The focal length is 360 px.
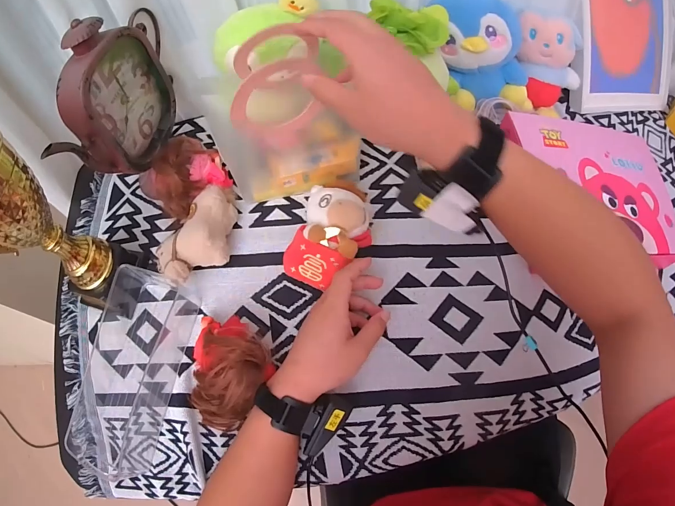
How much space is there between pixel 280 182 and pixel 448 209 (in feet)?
0.86

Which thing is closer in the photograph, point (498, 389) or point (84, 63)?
point (84, 63)

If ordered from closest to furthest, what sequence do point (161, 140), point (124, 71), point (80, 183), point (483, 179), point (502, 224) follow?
point (483, 179) → point (502, 224) → point (124, 71) → point (161, 140) → point (80, 183)

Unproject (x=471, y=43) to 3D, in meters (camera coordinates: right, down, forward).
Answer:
(0.199, -0.299, 0.418)

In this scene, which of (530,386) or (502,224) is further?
(530,386)

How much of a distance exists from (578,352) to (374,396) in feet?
0.94

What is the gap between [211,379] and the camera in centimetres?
33.6

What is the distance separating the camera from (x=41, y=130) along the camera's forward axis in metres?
0.41

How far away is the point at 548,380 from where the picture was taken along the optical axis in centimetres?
37.9

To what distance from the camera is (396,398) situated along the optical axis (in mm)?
381

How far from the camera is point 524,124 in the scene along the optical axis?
0.45 m

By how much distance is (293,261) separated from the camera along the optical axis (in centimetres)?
41.4

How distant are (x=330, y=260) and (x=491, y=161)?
0.23 m

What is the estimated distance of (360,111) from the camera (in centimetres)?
24.1

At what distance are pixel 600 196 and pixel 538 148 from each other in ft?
0.38

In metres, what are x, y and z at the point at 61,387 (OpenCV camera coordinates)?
(-0.406, 0.203, 0.380)

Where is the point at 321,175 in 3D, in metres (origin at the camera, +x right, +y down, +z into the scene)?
(-0.020, -0.103, 0.458)

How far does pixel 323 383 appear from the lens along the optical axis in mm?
330

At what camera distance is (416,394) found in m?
0.38

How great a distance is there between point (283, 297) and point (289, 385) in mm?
135

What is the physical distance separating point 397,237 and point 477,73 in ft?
1.00

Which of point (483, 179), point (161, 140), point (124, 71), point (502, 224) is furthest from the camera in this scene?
point (161, 140)

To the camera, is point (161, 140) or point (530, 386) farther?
point (161, 140)
